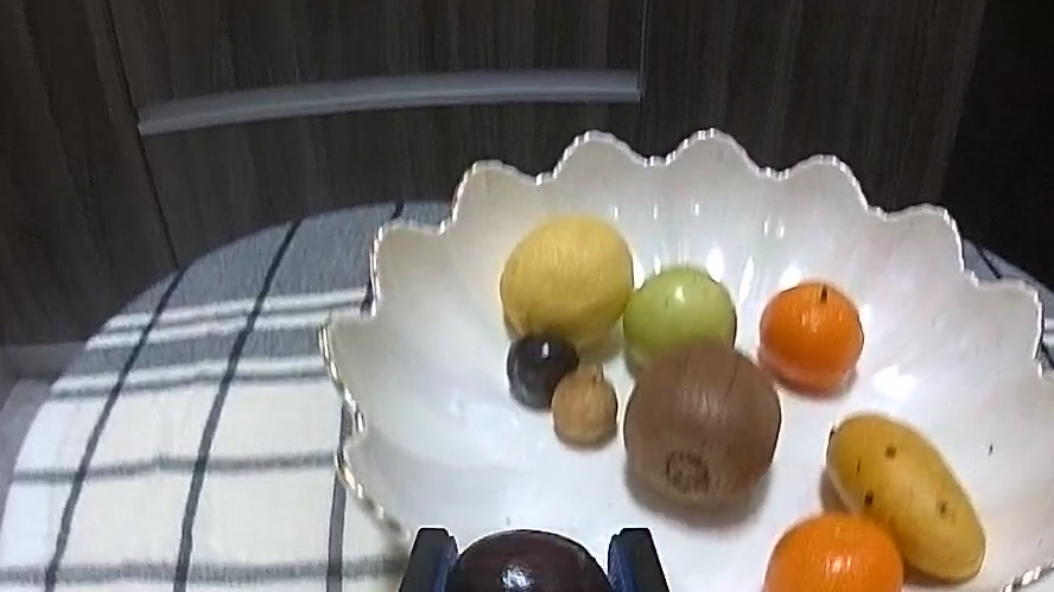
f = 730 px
1. What's the kiwi seen at (702, 412)'s width? In cm, please. Digits only.
5.4
2. depth from camera for the green fruit seen at (681, 305)
In cm, please. Digits only.
28.6
